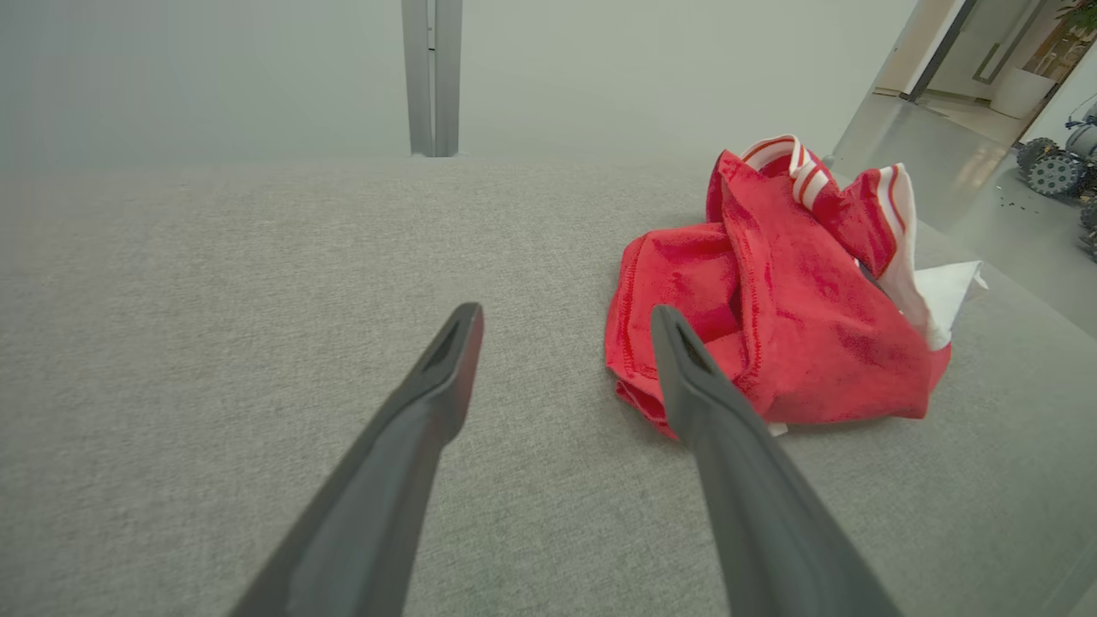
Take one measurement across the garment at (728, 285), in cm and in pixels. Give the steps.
Physical span ~ 18.1 cm
Opposite edges: (615, 294), (914, 272)
Span in pixels = sqrt((914 - 615)**2 + (294 - 272)**2) = 300 px
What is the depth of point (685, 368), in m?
0.083
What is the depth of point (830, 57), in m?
0.862
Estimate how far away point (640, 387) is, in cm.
20.3
